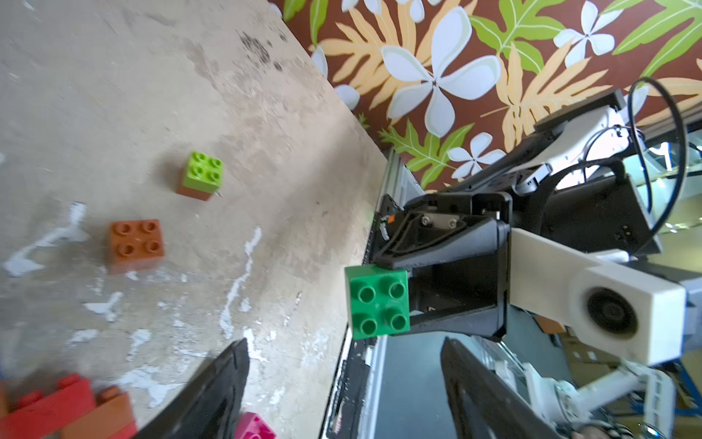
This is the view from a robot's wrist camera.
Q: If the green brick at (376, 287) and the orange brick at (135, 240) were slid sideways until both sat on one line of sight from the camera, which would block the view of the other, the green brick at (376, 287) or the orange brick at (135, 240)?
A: The green brick.
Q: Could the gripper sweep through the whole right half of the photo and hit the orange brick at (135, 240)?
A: No.
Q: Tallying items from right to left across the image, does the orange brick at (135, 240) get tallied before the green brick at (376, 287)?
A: No.
